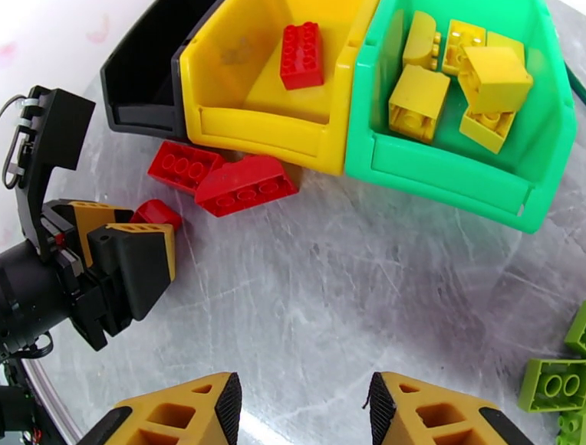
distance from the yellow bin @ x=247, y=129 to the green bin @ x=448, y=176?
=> 126 mm
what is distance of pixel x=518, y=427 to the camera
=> 129 mm
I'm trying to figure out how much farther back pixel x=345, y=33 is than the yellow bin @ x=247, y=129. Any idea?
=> 51 mm
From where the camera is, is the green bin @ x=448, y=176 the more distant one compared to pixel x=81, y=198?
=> No
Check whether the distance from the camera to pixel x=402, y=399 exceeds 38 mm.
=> Yes
